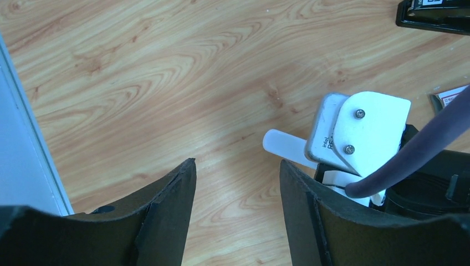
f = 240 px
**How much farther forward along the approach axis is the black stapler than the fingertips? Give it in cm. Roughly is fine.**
21

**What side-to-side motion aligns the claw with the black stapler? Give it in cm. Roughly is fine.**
right: 23

